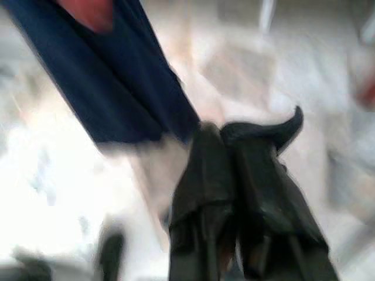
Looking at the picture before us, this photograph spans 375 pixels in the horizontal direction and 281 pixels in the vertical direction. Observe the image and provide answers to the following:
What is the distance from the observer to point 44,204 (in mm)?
730

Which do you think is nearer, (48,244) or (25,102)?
(48,244)

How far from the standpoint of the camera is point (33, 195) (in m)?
0.745

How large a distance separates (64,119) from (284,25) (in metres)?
0.888

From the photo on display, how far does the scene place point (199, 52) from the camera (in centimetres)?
89.3

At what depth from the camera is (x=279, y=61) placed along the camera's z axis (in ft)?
2.786

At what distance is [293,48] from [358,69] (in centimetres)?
22.7

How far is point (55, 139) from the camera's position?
2.674 feet

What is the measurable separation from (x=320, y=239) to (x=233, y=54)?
35.02 inches

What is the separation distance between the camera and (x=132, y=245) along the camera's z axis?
2.173 feet

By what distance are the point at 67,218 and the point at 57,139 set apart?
271mm

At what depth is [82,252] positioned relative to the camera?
664 mm

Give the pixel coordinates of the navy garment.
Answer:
(112, 81)

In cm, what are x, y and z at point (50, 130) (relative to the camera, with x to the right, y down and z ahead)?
(-47.8, -2.7, 82.9)

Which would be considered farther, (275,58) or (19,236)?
(275,58)

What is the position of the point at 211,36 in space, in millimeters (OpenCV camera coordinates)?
(91, -392, 918)

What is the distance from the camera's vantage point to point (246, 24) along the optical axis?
3.036ft

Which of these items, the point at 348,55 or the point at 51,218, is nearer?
the point at 51,218
